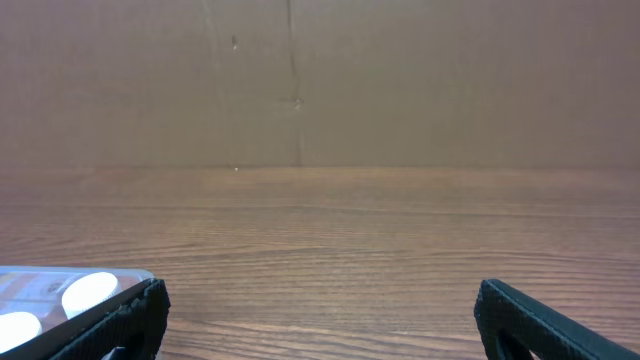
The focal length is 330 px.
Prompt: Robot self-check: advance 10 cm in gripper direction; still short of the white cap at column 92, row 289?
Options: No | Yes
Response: No

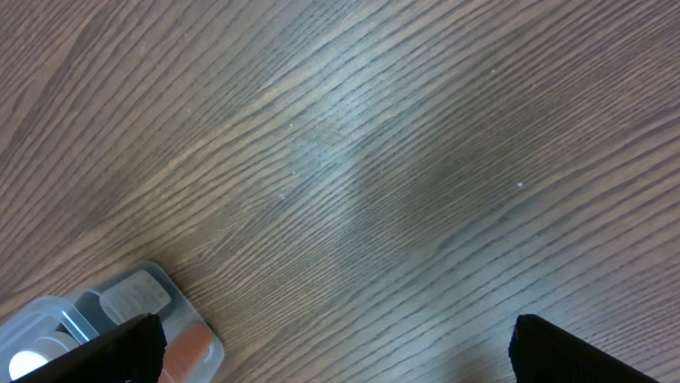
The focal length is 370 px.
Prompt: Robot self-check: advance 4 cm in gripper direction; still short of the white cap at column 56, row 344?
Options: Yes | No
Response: Yes

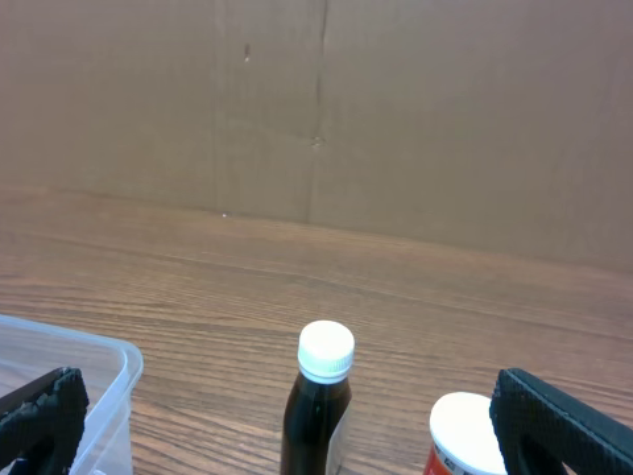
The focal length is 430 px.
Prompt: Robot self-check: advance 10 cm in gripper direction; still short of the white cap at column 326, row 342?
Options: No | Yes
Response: No

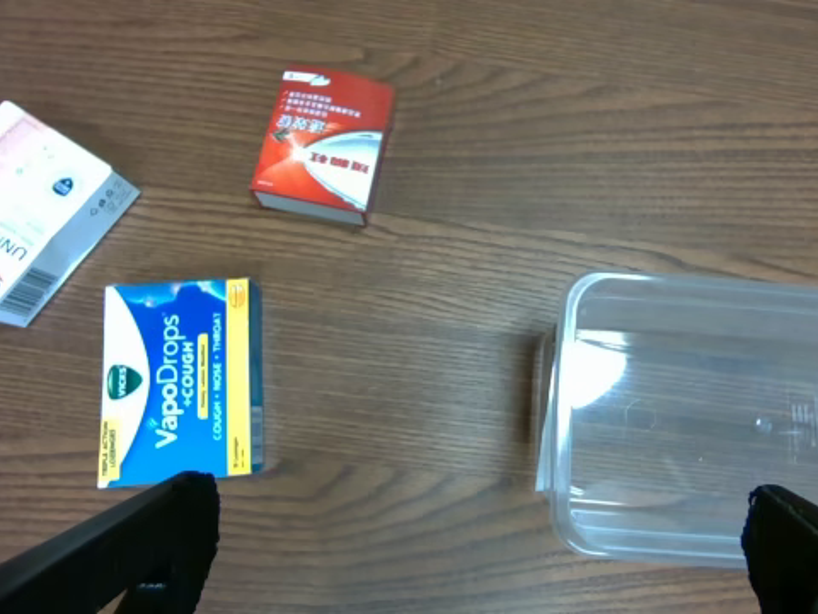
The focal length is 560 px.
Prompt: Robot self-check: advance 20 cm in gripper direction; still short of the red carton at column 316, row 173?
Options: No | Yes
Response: Yes

